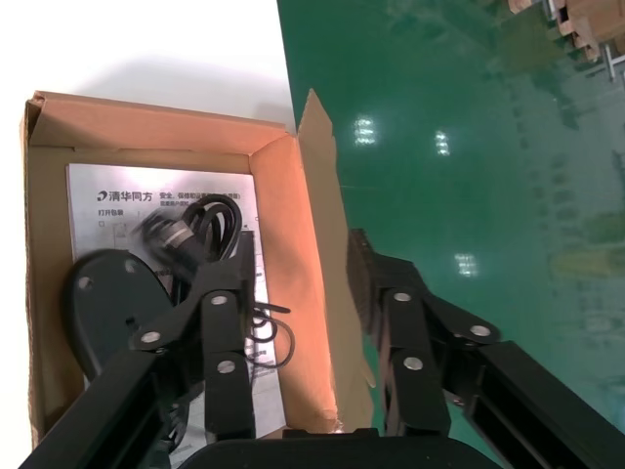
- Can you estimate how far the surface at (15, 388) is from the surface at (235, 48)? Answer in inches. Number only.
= 12.3
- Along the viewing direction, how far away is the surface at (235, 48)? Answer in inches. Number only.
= 14.9
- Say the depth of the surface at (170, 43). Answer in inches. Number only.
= 12.9
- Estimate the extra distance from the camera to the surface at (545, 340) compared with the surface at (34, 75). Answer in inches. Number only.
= 89.1
